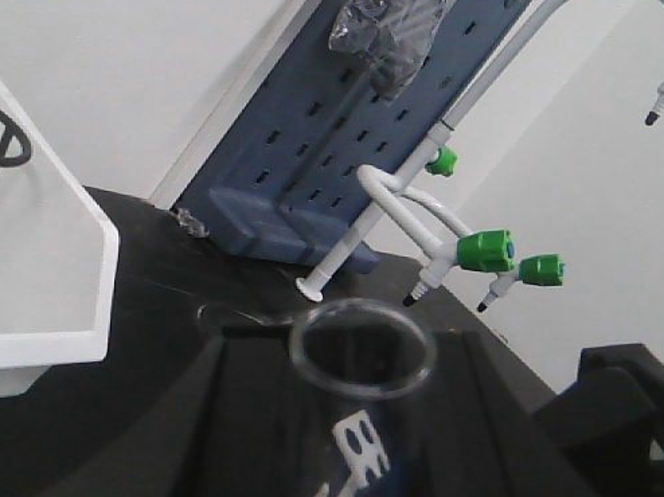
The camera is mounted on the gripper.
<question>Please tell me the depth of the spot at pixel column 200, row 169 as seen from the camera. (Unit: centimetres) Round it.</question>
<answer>~78cm</answer>
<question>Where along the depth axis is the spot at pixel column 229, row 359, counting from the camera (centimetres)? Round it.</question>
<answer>~10cm</answer>
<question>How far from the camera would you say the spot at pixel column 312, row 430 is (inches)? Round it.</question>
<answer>~4in</answer>
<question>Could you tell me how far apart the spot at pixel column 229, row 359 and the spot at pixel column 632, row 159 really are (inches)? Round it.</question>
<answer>~52in</answer>
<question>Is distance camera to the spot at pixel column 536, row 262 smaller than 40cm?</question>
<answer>No</answer>
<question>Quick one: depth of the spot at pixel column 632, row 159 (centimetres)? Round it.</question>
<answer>~127cm</answer>
